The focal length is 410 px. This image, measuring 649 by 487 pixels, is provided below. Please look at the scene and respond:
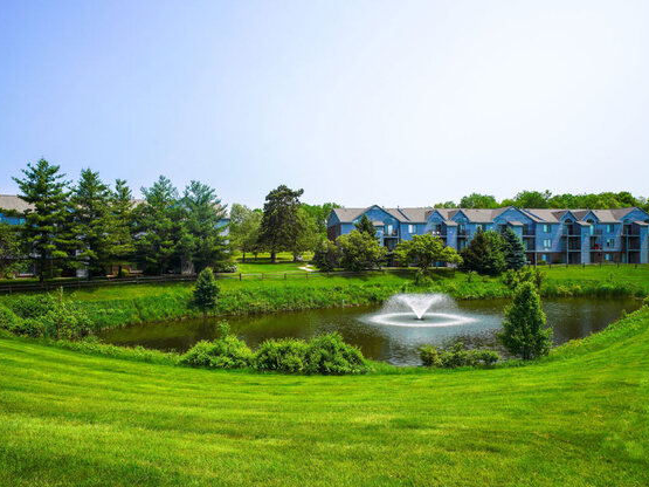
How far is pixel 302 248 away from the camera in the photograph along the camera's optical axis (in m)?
70.6

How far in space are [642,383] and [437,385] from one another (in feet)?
18.6

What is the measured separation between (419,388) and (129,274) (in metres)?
46.3

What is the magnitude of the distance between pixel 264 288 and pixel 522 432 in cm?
3836

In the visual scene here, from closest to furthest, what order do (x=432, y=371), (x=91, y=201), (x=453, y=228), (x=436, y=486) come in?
(x=436, y=486), (x=432, y=371), (x=91, y=201), (x=453, y=228)

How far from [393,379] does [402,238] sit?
54.8m

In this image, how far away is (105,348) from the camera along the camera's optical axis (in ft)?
68.2

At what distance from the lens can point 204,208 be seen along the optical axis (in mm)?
47422

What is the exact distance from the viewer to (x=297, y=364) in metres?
17.8

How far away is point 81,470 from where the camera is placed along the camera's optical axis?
21.0 ft

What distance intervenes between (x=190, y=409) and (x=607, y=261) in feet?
281

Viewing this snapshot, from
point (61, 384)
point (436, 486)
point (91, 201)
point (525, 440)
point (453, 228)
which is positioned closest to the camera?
point (436, 486)

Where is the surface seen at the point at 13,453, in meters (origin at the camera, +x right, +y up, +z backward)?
(-5.08, -3.43, -6.70)

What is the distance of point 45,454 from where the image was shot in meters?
6.75

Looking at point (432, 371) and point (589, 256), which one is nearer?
point (432, 371)

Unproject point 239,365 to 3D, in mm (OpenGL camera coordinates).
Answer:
(-3850, -5525, -18377)

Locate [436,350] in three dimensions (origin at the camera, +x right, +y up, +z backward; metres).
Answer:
(6.20, -5.91, -22.26)

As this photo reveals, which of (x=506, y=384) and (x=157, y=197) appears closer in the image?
(x=506, y=384)

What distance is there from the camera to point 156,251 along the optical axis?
46411 mm

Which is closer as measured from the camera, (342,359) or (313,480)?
(313,480)

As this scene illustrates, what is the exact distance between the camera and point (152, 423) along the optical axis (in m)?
8.91

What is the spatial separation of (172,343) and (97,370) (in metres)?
13.3

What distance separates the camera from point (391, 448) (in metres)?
7.65
